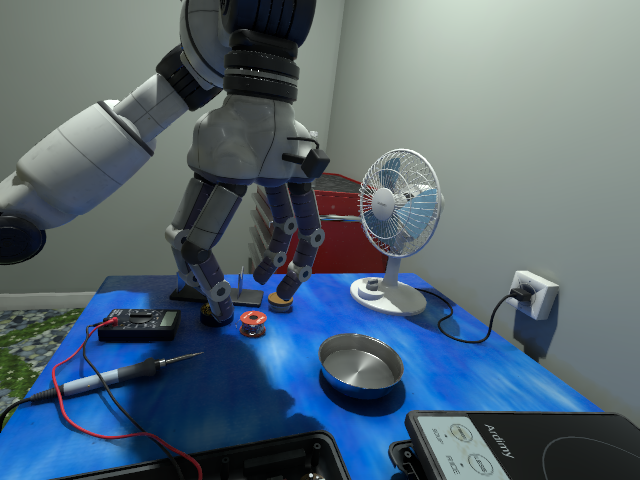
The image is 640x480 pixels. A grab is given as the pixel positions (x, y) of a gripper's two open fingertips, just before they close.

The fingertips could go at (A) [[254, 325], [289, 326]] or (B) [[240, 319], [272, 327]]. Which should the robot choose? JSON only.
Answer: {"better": "B", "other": "finger_hits_object"}

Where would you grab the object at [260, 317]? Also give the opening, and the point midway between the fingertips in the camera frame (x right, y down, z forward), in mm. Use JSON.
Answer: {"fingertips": [[234, 326], [270, 327]], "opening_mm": 73, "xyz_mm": [-140, 182, 688]}

